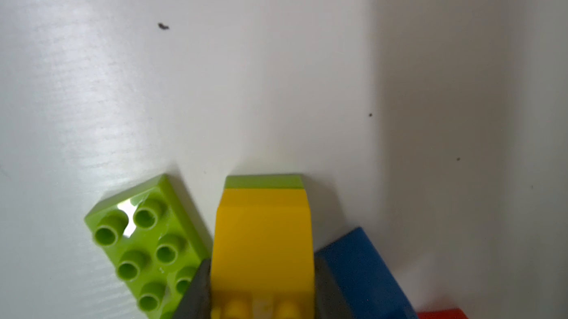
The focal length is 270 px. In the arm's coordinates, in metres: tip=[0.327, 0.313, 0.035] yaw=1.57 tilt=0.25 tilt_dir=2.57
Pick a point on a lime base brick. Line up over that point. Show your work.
Lime base brick: pixel (140, 226)
Spot straight below the gripper: (270, 281)
Error right in the image ≈ -0.046 m
Error up in the image ≈ 0.013 m
Image right, in the arm's axes = (cos(yaw), sin(yaw)) = (cos(1.57), sin(1.57)) = (0.001, 1.000)
Image up, in the arm's axes = (-sin(yaw), cos(yaw)) = (-1.000, 0.001)
Move = error right · image right + error up · image up = -0.046 · (0.001, 1.000) + 0.013 · (-1.000, 0.001) = (-0.013, -0.046) m
Target = tip + move = (0.327, 0.313) + (-0.013, -0.046) = (0.314, 0.267) m
Distance to move = √((-0.013)² + (-0.046)²) = 0.048 m
Lined up before moving (within 0.02 m)? 0.048 ≥ 0.02, so no
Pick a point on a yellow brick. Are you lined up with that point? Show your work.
Yellow brick: pixel (263, 287)
Spot straight below the gripper: (270, 281)
Error right in the image ≈ -0.004 m
Error up in the image ≈ 0.008 m, ignoring height (the point only appears below the landing spot because of the viewpoint)
Image right, in the arm's axes = (cos(yaw), sin(yaw)) = (cos(1.57), sin(1.57)) = (0.001, 1.000)
Image up, in the arm's axes = (-sin(yaw), cos(yaw)) = (-1.000, 0.001)
Move = error right · image right + error up · image up = -0.004 · (0.001, 1.000) + 0.008 · (-1.000, 0.001) = (-0.008, -0.004) m
Target = tip + move = (0.327, 0.313) + (-0.008, -0.004) = (0.319, 0.309) m
Distance to move = √((-0.008)² + (-0.004)²) = 0.009 m
Lined up (within 0.02 m)? 0.009 < 0.02, so yes
